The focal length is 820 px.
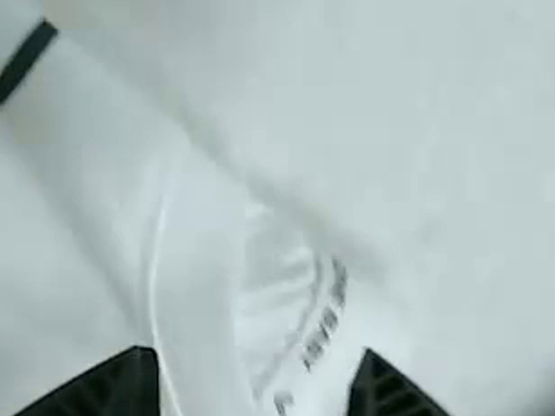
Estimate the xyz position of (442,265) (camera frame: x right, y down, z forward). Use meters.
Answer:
(0.038, 0.014, 0.196)

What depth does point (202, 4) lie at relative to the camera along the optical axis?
0.177 meters

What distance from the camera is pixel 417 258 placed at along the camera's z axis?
0.641 ft

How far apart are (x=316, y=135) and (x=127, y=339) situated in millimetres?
64

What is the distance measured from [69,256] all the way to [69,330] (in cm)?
1.8

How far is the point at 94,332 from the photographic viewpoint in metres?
0.187

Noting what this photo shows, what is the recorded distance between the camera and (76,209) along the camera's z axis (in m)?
0.181

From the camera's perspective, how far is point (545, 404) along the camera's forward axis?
20.7cm

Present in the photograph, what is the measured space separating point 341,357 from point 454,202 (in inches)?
1.76

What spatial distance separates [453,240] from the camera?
0.196 meters

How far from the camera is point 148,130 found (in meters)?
0.179

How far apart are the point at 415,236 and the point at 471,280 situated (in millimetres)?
17

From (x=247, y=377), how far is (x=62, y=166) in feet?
0.218

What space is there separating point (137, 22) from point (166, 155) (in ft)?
0.096

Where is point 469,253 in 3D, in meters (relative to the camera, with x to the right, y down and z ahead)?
(0.044, 0.011, 0.197)

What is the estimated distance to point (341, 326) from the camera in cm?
19.6

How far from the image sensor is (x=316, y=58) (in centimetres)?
18.3

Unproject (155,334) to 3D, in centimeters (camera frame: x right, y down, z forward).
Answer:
(-2.8, 3.0, 18.9)
